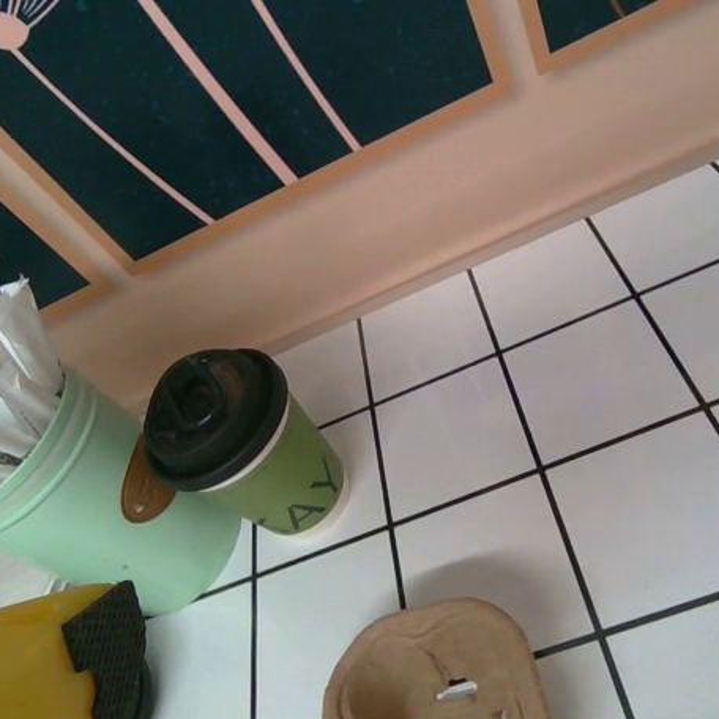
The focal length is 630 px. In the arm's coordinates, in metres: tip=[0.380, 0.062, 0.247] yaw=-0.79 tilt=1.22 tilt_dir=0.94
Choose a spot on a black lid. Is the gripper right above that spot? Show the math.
Black lid: pixel (212, 415)
Going straight down, the gripper lands: below the image
Gap right in the image: about -0.170 m
Gap up in the image: about 0.170 m
Image right, in the arm's axes = (cos(yaw), sin(yaw)) = (cos(-0.79), sin(-0.79)) = (0.704, -0.710)
Image up, in the arm's axes = (-sin(yaw), cos(yaw)) = (0.710, 0.704)
Move = gap right * image right + gap up * image up = -0.170 * (0.704, -0.710) + 0.170 * (0.710, 0.704) = (0.001, 0.240) m
New position = tip + move = (0.380, 0.062) + (0.001, 0.240) = (0.381, 0.302) m
Length of the move = sqrt(0.001^2 + 0.240^2) = 0.240 m
Lined up (within 0.02 m)? 0.240 >= 0.02, so no
